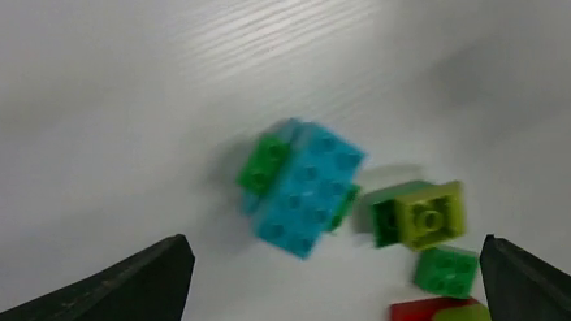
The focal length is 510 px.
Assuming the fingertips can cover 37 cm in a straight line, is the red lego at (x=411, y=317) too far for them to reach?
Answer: no
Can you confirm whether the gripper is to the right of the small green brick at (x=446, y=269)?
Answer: no
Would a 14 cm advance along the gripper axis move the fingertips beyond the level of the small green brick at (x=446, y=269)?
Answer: yes
